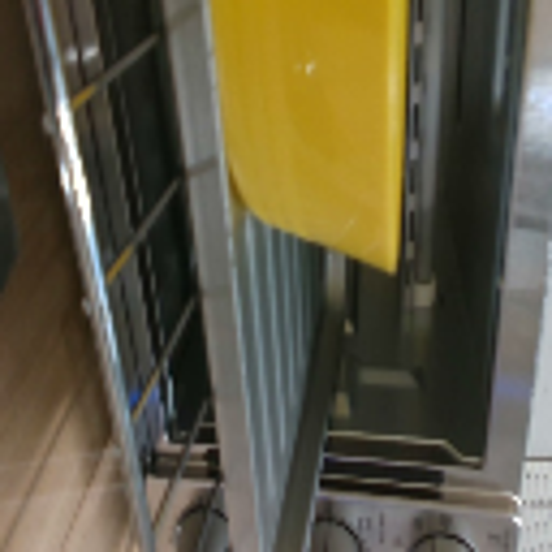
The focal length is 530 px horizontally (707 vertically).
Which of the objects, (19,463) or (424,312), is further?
(424,312)

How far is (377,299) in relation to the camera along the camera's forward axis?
0.352 m

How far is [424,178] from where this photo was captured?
0.330 metres

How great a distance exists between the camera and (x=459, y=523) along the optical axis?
0.272 m

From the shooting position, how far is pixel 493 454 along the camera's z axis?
0.264 metres

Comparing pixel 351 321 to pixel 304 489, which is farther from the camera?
pixel 351 321

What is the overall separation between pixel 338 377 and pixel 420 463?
58 mm

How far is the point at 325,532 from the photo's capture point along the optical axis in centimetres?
28.2

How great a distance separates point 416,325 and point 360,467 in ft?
0.272

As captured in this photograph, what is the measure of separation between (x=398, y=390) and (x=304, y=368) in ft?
0.188

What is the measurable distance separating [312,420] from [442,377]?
0.079 m

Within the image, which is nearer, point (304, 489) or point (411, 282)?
point (304, 489)

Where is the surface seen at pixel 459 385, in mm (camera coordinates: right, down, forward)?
(99, 45, 291)

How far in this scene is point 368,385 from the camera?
1.003 feet

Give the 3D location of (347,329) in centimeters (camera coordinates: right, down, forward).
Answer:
(4.5, 2.6, 33.8)

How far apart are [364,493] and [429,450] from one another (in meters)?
0.038

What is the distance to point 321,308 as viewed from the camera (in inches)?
13.25

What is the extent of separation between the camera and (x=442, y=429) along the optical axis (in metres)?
0.277

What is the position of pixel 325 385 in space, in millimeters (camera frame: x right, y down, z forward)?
(27, 45, 290)

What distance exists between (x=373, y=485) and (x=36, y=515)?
160 mm

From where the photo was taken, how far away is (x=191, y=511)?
296 millimetres
